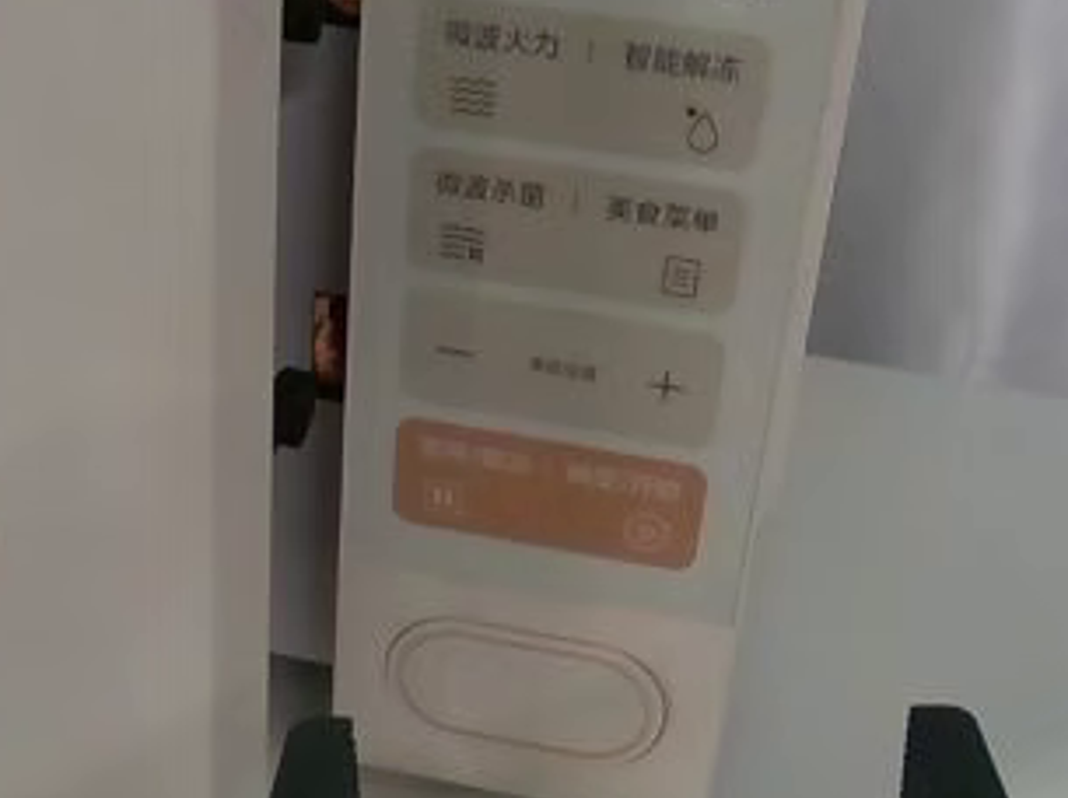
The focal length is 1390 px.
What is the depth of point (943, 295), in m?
0.620
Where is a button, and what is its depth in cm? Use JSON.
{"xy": [541, 691], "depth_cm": 28.0}
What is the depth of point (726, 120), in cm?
23.1
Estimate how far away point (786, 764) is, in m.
0.330
